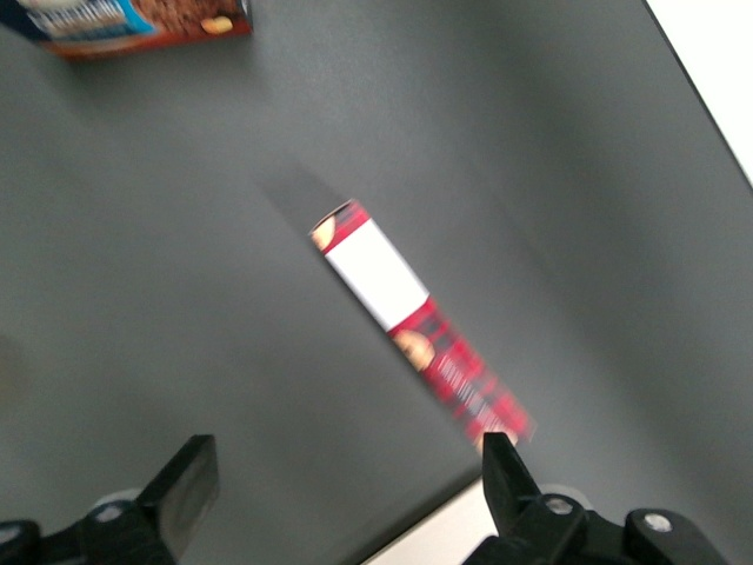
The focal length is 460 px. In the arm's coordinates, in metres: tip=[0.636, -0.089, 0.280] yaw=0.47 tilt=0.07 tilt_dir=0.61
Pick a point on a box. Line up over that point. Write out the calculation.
Box: pixel (72, 28)
Where the gripper would land: (345, 302)
Error right in the picture ≈ -0.196 m
Error up in the picture ≈ 0.216 m
Picture right, in the arm's axes = (cos(yaw), sin(yaw)) = (cos(0.47), sin(0.47)) = (0.892, 0.453)
Picture up, in the arm's axes = (-sin(yaw), cos(yaw)) = (-0.453, 0.892)
Move = error right × picture right + error up × picture up = -0.196 × (0.892, 0.453) + 0.216 × (-0.453, 0.892) = (-0.273, 0.104) m
New position = tip + move = (0.636, -0.089) + (-0.273, 0.104) = (0.363, 0.015) m
Distance to move = √((-0.273)² + 0.104²) = 0.292 m
Lined up to begin with (within 0.02 m)? 0.292 ≥ 0.02, so no
